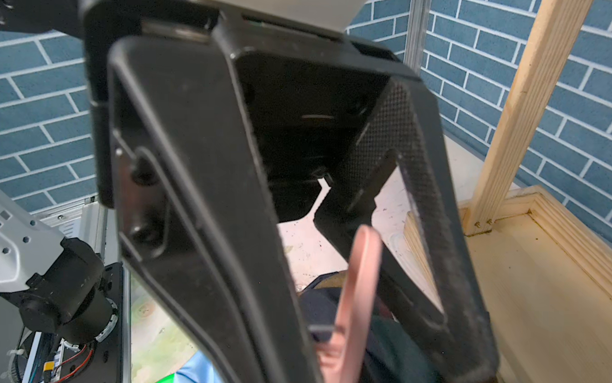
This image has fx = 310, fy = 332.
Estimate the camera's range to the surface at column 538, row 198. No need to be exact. 50cm
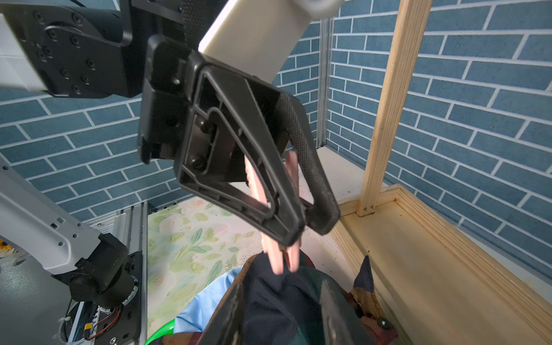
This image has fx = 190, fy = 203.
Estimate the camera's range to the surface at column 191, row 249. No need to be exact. 49cm
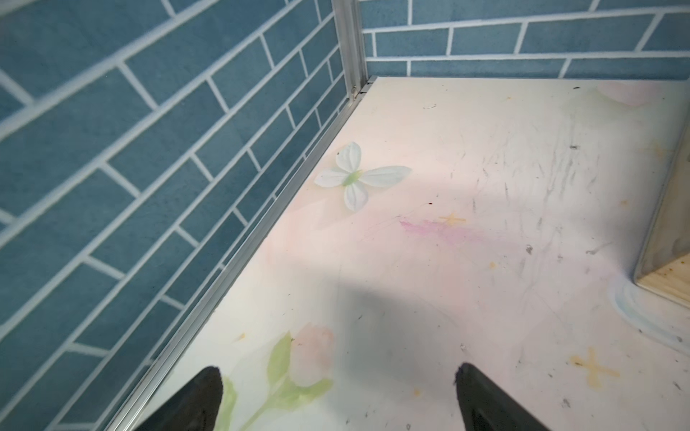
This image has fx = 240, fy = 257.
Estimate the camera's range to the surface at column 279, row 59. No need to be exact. 32cm
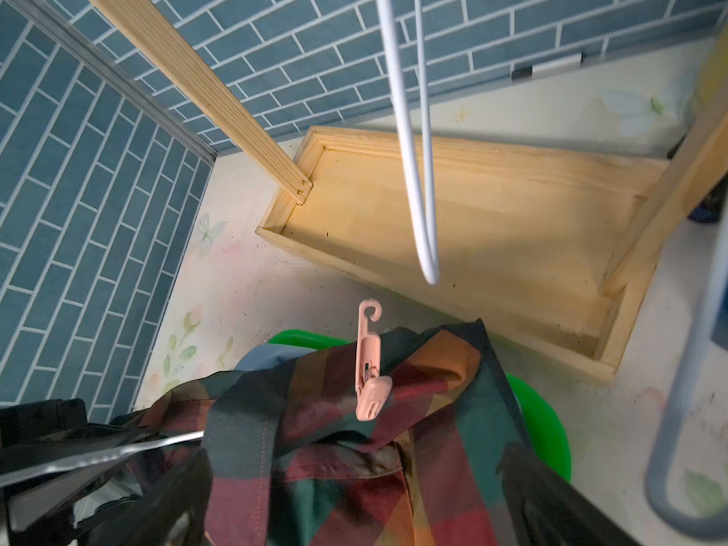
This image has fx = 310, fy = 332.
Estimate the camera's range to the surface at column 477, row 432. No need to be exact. 22cm
